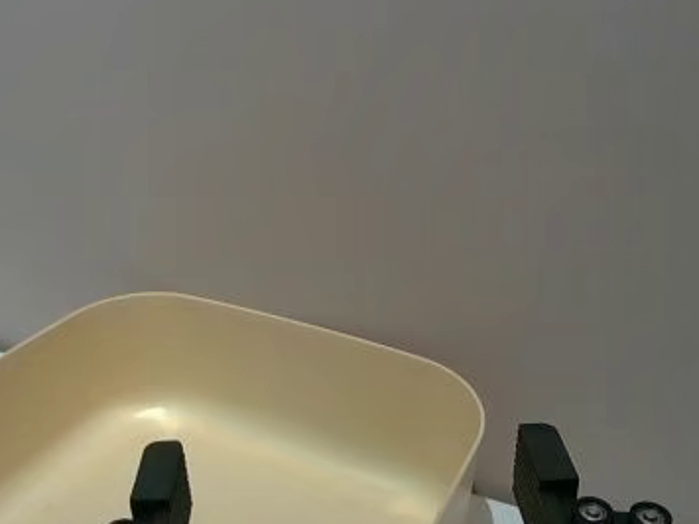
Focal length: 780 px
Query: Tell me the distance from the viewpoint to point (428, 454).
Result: Looks like 39.6 centimetres.
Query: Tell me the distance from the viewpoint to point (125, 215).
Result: Looks like 44.0 centimetres.
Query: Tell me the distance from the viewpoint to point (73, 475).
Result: Looks like 42.7 centimetres.
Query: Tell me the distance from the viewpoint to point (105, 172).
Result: Looks like 43.0 centimetres.
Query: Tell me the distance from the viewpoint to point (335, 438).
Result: Looks like 42.7 centimetres.
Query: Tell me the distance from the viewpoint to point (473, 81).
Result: Looks like 31.6 centimetres.
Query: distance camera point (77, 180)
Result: It's about 44.3 centimetres away.
